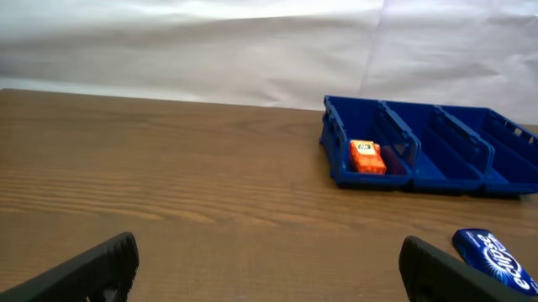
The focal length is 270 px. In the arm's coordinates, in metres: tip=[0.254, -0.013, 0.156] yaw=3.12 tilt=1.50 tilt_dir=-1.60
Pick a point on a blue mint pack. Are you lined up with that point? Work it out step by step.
Blue mint pack: at (484, 252)
Going straight down, the gripper lands: below the image
Gap right in the image ≈ 0.232 m
Gap up in the image ≈ 0.135 m
Image right, in the arm's axes = (cos(yaw), sin(yaw)) = (cos(3.12), sin(3.12)) = (-1.000, 0.022)
Image up, in the arm's axes = (-sin(yaw), cos(yaw)) = (-0.022, -1.000)
Move = gap right × image right + gap up × image up = 0.232 × (-1.000, 0.022) + 0.135 × (-0.022, -1.000) = (-0.235, -0.130) m
Goal = tip + move = (0.254, -0.013) + (-0.235, -0.130) = (0.019, -0.143) m
Length of the move = √((-0.235)² + (-0.130)²) = 0.269 m
Lined up (within 0.02 m)? 0.269 ≥ 0.02, so no
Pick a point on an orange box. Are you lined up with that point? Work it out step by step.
Orange box: at (365, 150)
Going straight down, the gripper lands: below the image
Gap right in the image ≈ 0.139 m
Gap up in the image ≈ 0.280 m
Image right, in the arm's axes = (cos(yaw), sin(yaw)) = (cos(3.12), sin(3.12)) = (-1.000, 0.022)
Image up, in the arm's axes = (-sin(yaw), cos(yaw)) = (-0.022, -1.000)
Move = gap right × image right + gap up × image up = 0.139 × (-1.000, 0.022) + 0.280 × (-0.022, -1.000) = (-0.145, -0.277) m
Goal = tip + move = (0.254, -0.013) + (-0.145, -0.277) = (0.109, -0.290) m
Length of the move = √((-0.145)² + (-0.277)²) = 0.313 m
Lined up (within 0.02 m)? 0.313 ≥ 0.02, so no
